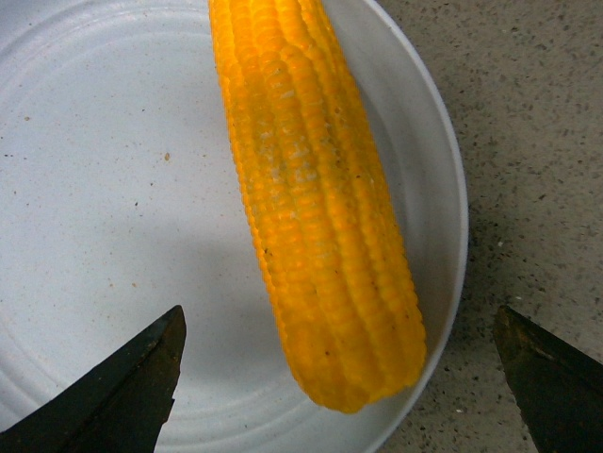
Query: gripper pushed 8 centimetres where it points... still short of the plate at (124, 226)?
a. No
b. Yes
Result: a
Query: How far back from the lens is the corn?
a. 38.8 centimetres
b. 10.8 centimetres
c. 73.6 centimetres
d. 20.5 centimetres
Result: b
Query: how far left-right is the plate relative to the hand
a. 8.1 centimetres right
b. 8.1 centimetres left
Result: b
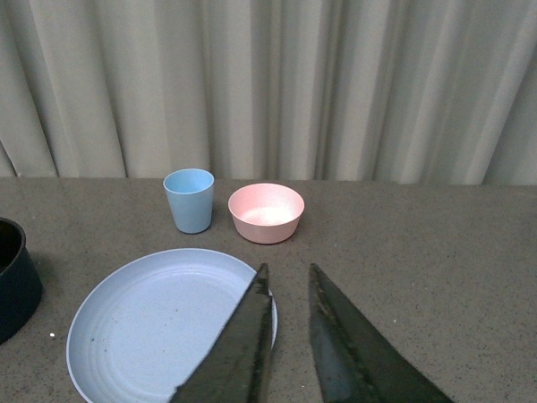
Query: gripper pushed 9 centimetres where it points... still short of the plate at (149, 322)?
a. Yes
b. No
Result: a
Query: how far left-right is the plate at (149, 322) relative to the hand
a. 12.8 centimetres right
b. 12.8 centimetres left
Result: b
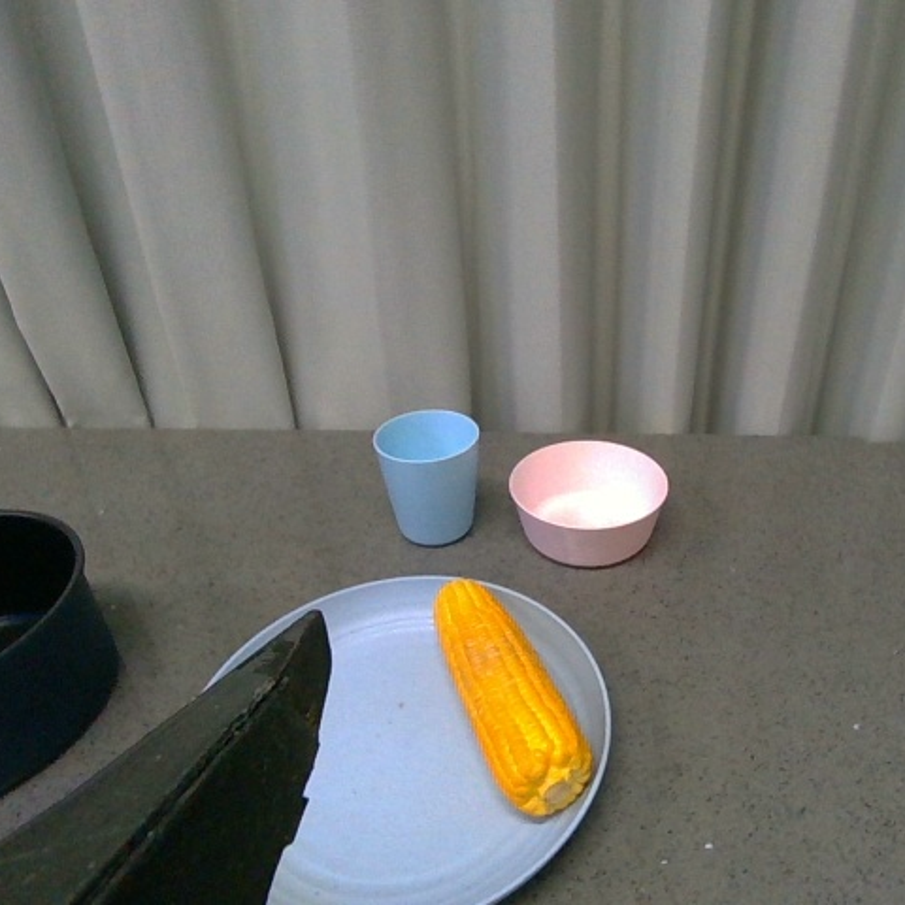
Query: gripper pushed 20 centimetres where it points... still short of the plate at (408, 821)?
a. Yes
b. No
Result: b
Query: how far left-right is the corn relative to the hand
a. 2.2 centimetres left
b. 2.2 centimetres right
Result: a
